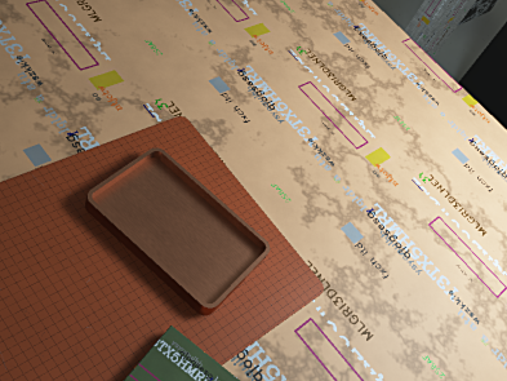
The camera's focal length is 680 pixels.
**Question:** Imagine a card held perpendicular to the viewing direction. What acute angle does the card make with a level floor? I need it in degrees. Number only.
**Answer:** 41

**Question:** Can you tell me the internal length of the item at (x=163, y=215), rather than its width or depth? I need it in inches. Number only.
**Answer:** 7

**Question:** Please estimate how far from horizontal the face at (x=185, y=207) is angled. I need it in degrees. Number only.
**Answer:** 0

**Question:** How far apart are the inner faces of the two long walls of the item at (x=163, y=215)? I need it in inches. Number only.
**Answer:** 4

